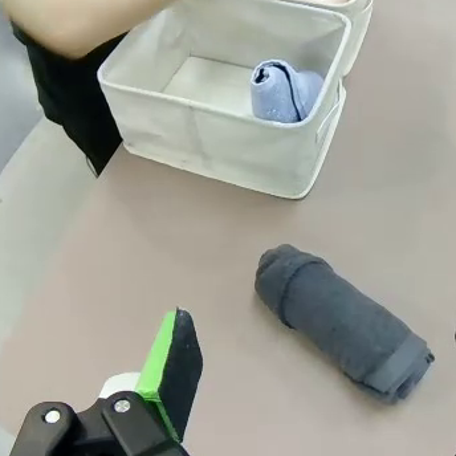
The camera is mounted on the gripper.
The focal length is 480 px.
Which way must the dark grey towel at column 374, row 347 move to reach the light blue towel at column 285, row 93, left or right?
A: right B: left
B

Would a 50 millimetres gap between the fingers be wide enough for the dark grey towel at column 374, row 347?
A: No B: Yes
A

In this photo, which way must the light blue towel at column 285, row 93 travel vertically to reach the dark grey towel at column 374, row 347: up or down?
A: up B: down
B

